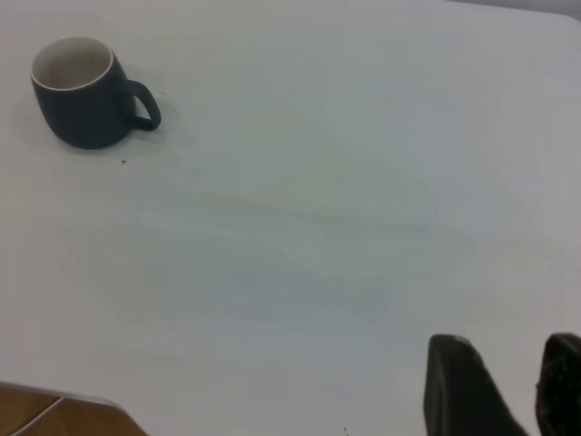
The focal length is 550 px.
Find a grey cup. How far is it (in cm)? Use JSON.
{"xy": [83, 101], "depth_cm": 51.4}
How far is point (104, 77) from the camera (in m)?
0.508
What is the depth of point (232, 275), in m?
0.507
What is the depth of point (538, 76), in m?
0.634
